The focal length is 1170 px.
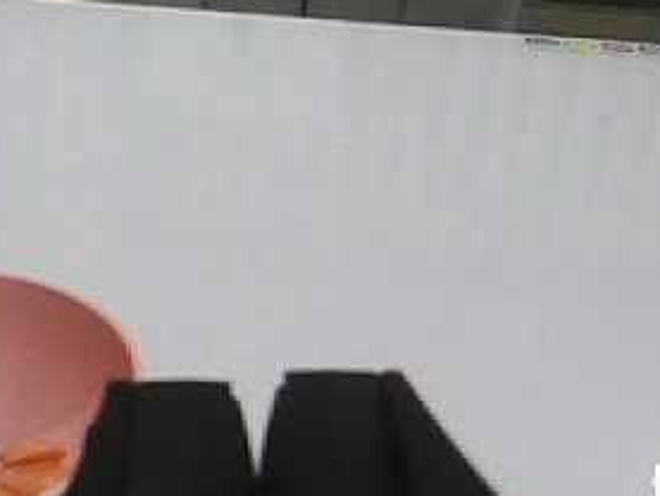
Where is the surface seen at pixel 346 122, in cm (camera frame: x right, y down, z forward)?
(1.0, -7.7, 72.1)

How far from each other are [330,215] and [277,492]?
507 millimetres

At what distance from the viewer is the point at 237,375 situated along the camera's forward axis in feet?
1.554

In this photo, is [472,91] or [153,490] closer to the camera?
[153,490]

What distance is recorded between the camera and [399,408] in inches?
4.40

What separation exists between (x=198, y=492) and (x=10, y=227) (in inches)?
19.24

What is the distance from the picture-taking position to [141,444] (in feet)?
0.341

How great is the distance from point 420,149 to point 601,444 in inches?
10.78

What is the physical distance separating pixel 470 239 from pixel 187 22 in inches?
14.34

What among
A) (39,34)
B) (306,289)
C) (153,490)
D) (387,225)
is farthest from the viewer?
(39,34)

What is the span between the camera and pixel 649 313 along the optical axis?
0.555 meters

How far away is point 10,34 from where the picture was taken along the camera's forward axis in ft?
2.669

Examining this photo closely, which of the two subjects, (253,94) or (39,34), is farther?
(39,34)

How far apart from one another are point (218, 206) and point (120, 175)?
0.061m

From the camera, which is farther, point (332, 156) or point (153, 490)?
point (332, 156)

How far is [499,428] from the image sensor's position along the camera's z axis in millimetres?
465

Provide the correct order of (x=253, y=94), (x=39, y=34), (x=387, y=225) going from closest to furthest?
1. (x=387, y=225)
2. (x=253, y=94)
3. (x=39, y=34)

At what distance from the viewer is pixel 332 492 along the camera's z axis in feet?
0.334

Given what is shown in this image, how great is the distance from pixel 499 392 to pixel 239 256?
5.65 inches

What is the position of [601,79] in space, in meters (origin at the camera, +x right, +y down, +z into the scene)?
(0.188, -0.118, 0.830)

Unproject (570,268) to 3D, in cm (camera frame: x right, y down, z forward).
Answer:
(11.6, 0.9, 58.5)

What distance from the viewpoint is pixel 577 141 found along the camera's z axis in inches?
28.61

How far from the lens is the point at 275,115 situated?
722mm
